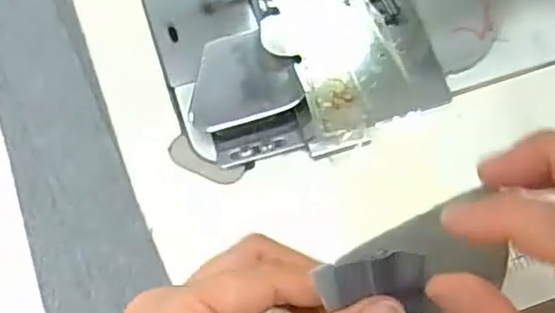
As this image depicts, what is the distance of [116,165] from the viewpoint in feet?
1.130

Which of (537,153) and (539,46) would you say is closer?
(537,153)

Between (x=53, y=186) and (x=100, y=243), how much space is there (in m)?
0.040

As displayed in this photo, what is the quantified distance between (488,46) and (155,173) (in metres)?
0.193

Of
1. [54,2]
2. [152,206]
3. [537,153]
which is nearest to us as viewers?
[537,153]

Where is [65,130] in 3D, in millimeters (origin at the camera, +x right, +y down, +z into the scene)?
(-107, -12, 350)

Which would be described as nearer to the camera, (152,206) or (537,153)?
(537,153)

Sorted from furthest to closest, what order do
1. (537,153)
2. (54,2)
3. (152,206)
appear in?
(54,2), (152,206), (537,153)

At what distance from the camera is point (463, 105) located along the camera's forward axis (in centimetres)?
33.9

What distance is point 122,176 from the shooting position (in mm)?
342

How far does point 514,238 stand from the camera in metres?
0.183

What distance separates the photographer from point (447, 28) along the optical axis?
1.164 feet

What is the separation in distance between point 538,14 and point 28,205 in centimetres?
29.0

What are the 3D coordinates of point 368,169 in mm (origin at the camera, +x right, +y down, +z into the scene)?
(49, 7, 335)

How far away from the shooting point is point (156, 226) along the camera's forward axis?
13.01 inches

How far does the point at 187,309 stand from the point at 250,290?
0.023 m

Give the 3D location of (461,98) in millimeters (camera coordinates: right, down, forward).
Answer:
(101, -32, 341)

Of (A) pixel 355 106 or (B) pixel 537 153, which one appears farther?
(A) pixel 355 106

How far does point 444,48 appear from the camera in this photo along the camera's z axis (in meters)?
0.352

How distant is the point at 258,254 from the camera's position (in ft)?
0.838

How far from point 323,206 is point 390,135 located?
0.052m

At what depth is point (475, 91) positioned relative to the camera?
341mm

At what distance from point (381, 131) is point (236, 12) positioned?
11.0 centimetres
